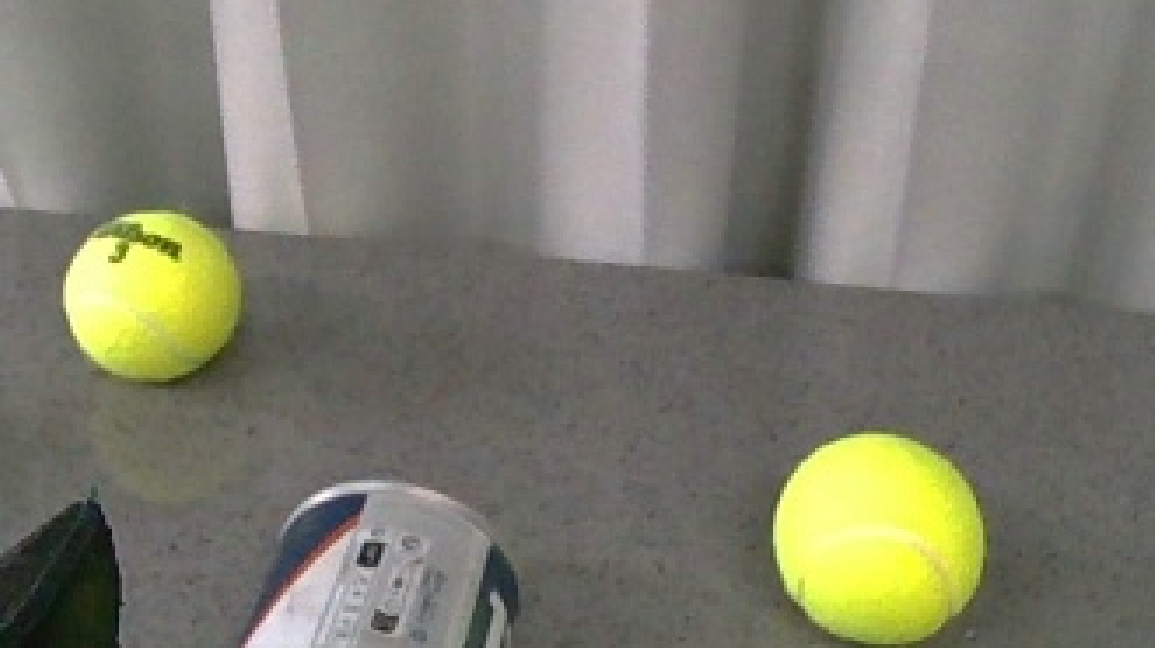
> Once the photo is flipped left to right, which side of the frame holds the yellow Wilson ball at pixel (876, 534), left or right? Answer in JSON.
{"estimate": "left"}
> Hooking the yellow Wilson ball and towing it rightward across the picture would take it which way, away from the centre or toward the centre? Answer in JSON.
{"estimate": "away from the centre"}
